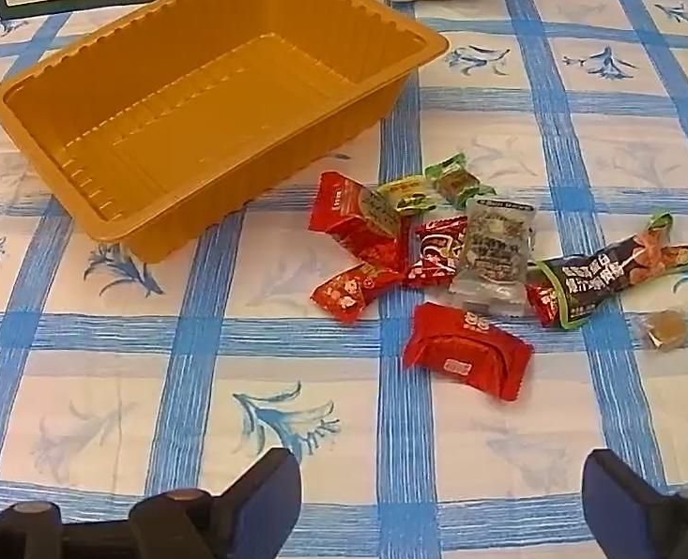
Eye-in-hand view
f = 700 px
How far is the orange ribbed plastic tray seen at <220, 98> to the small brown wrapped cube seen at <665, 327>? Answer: 368 mm
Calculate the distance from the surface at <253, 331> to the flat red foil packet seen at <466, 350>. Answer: 122 mm
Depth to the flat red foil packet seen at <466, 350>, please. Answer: 354 mm
